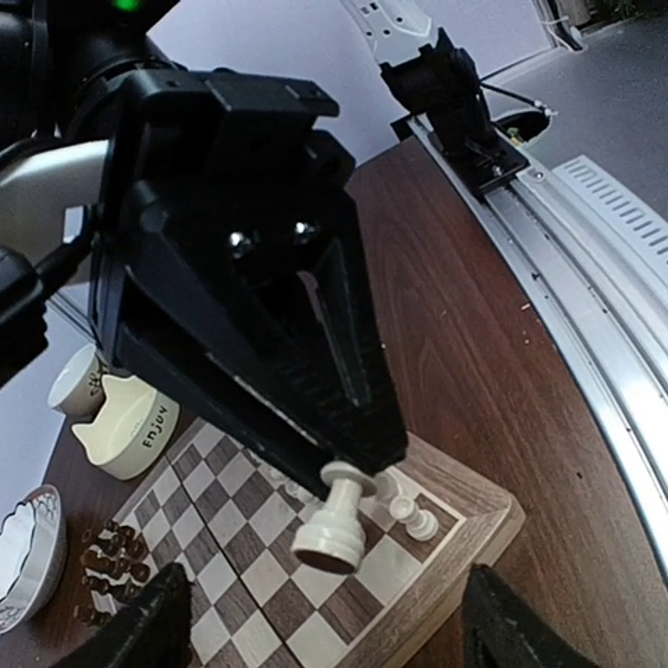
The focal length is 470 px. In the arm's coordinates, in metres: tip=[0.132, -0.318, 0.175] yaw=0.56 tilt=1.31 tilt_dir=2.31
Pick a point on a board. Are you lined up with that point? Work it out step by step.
Board: at (213, 511)
Going straight down, the gripper lands at: (515, 658)
Error right in the picture ≈ -0.191 m
Error up in the picture ≈ 0.129 m
Picture right, in the arm's axes = (cos(yaw), sin(yaw)) = (cos(0.56), sin(0.56)) = (0.847, 0.531)
Picture up, in the arm's axes = (-sin(yaw), cos(yaw)) = (-0.531, 0.847)
Move = error right × picture right + error up × picture up = -0.191 × (0.847, 0.531) + 0.129 × (-0.531, 0.847) = (-0.230, 0.008) m
Target = tip + move = (0.132, -0.318) + (-0.230, 0.008) = (-0.098, -0.310) m
Distance to move = √((-0.230)² + 0.008²) = 0.230 m
Lined up (within 0.02 m)? 0.230 ≥ 0.02, so no
